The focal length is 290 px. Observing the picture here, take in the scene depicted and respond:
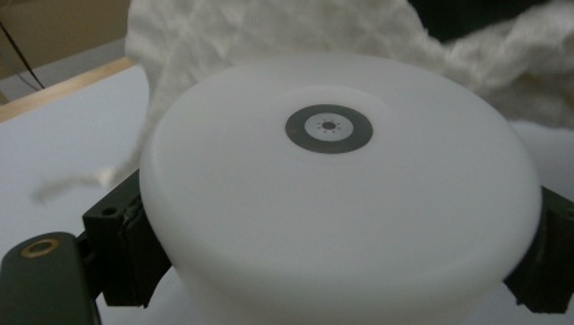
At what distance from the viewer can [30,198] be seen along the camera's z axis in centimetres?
22.4

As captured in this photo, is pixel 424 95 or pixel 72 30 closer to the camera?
pixel 424 95

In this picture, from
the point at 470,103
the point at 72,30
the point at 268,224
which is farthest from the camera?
the point at 72,30

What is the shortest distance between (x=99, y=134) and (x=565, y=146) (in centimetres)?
40.2

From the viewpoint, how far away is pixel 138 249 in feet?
0.251

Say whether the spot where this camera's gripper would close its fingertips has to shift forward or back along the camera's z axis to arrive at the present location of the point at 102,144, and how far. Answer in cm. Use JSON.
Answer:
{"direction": "forward", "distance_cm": 15.6}

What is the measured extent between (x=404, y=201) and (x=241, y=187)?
0.035 meters

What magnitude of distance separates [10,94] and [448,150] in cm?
174.8

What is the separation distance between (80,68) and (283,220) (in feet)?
5.739

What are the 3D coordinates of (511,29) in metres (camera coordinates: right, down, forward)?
(0.076, -0.046, 0.100)

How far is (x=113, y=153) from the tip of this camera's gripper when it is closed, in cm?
21.8

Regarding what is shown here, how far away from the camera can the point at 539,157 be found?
224 millimetres

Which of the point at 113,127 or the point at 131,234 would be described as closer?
the point at 131,234

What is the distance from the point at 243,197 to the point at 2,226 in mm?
241

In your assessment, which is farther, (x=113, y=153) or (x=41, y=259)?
(x=113, y=153)

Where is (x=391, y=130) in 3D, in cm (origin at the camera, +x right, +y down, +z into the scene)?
(2.7, -0.8, 7.6)

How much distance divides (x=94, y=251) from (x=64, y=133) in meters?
0.272

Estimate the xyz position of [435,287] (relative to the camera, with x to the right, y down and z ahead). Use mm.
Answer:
(27, 23, 53)

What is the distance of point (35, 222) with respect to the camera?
8.12 inches

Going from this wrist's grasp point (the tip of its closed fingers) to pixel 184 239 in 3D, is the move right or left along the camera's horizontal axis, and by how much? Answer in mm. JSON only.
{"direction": "left", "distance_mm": 31}

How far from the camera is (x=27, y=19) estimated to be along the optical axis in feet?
3.822

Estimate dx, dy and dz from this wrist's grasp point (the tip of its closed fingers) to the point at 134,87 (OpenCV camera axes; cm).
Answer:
(-18.9, -9.0, 23.1)

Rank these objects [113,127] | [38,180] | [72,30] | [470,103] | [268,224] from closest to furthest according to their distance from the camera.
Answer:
1. [268,224]
2. [470,103]
3. [38,180]
4. [113,127]
5. [72,30]

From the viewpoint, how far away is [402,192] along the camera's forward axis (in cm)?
6.4

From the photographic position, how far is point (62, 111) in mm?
314

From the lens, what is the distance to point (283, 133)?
77 millimetres

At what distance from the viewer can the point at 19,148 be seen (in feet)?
0.889
